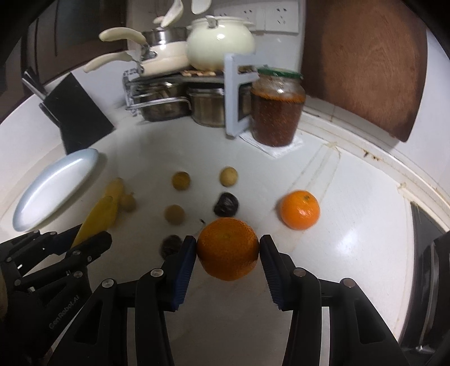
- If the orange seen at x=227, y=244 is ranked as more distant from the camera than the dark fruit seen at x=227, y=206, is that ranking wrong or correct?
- Wrong.
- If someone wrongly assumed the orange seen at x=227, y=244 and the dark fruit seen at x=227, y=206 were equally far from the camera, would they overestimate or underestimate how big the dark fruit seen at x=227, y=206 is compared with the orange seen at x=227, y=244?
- Underestimate.
